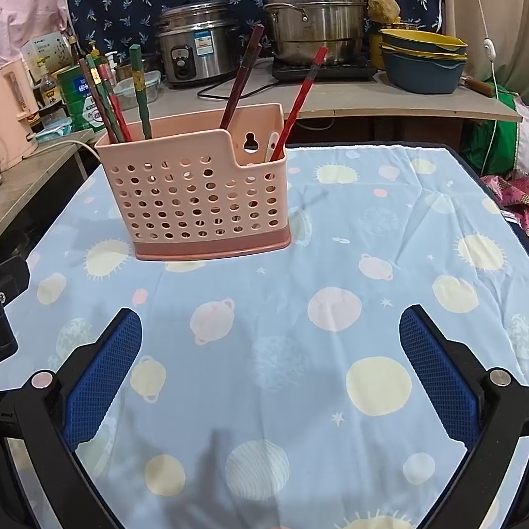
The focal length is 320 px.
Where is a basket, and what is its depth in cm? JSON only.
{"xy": [196, 190], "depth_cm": 30.1}
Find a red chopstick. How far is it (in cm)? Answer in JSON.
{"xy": [253, 48], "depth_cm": 23.2}
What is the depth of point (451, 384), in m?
0.066
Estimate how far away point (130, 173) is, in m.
0.288
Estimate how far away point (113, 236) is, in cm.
38.9
